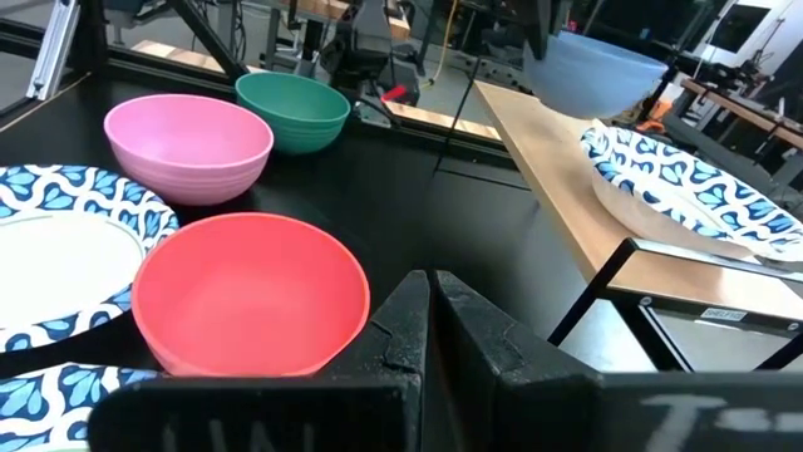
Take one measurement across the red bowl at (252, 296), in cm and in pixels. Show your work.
Actual span ≈ 14.4 cm
Edges: (133, 295), (368, 295)
Span in the image = 368 - 133 = 235 px
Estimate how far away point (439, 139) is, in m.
0.708
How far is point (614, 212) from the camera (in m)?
0.322
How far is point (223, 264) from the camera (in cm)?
31.8
